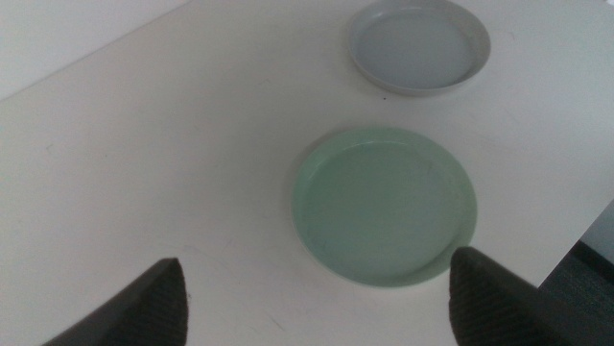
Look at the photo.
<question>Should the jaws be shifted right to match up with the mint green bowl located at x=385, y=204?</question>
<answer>Yes.</answer>
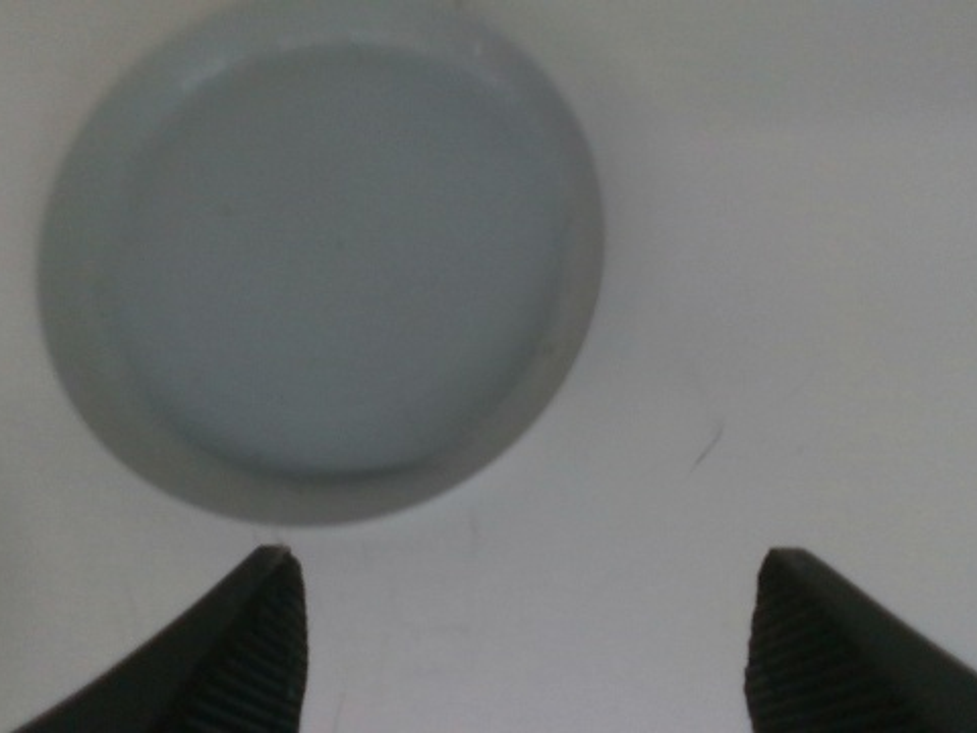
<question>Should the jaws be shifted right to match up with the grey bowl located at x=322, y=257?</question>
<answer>No.</answer>
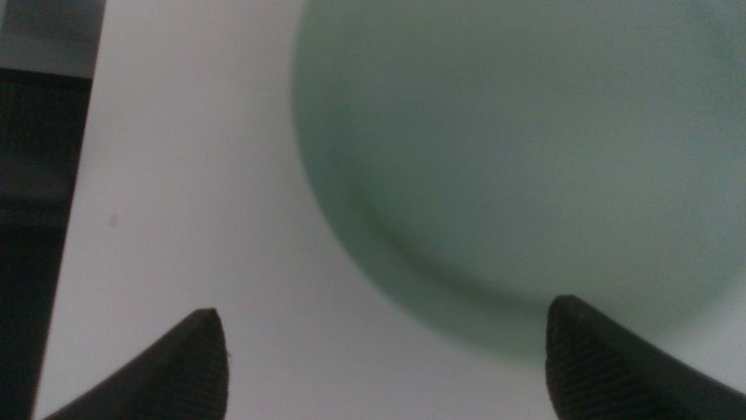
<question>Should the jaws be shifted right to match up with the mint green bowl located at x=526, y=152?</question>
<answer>Yes.</answer>
